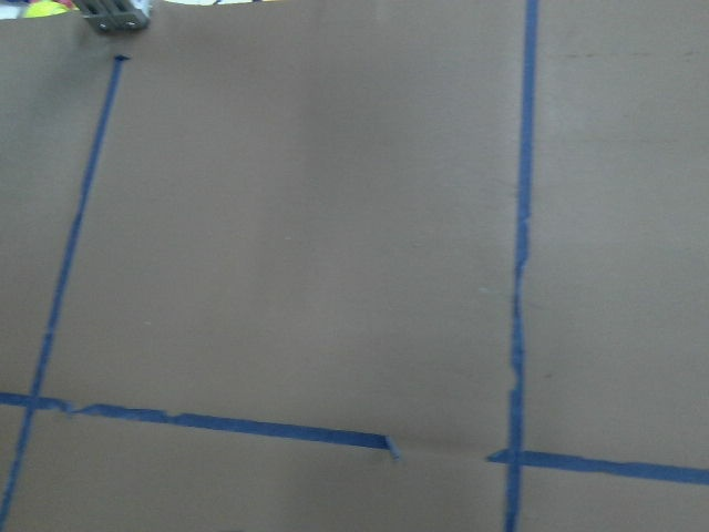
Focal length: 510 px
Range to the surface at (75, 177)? 19.3 in.
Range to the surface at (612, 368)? 14.2 in.
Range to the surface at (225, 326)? 16.6 in.
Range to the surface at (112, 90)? 20.1 in.
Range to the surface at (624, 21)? 16.9 in.
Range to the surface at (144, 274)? 17.7 in.
